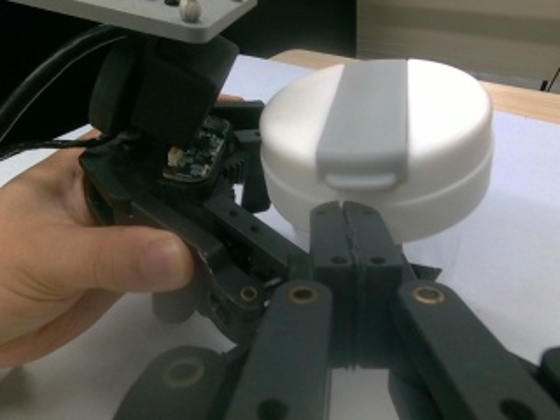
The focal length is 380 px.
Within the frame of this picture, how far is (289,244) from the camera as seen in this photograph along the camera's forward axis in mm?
122

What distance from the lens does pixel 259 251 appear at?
0.119m

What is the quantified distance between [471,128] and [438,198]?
32mm

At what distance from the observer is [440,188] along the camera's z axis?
0.095m

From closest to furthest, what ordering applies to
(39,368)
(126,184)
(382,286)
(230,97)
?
(382,286) → (126,184) → (230,97) → (39,368)

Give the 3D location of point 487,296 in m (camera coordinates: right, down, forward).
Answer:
(0.110, 0.046, 0.193)

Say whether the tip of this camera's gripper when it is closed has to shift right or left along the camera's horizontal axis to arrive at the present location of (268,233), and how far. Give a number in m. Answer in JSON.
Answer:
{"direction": "left", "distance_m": 0.021}

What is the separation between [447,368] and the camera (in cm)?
5.1

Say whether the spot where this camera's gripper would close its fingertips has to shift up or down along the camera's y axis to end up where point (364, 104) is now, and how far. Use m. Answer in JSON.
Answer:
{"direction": "up", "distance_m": 0.038}

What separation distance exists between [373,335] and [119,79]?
100 mm

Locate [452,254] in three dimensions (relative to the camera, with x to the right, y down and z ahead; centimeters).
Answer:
(10.2, 2.6, 21.8)

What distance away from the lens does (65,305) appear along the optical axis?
141 mm

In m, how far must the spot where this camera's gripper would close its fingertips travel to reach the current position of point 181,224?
0.047

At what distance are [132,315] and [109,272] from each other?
0.395ft

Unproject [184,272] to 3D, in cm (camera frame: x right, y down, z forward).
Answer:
(-2.7, 1.8, 11.3)

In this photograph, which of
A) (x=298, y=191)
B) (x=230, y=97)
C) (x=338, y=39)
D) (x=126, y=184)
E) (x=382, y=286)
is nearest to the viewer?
(x=382, y=286)

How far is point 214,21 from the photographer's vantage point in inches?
4.03

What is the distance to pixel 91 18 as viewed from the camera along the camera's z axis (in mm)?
99

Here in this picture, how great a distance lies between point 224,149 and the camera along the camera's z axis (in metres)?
0.157

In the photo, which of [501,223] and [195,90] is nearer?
[195,90]

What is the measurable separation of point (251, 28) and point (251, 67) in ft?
1.785

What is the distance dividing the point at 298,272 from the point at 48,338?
0.123 meters

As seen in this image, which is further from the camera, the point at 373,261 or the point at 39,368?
the point at 39,368

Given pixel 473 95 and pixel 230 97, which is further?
pixel 230 97

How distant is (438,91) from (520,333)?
5.02 inches

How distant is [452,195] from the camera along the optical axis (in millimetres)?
91

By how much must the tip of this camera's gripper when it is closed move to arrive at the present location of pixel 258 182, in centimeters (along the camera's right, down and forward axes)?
(-2.7, -2.0, 7.4)
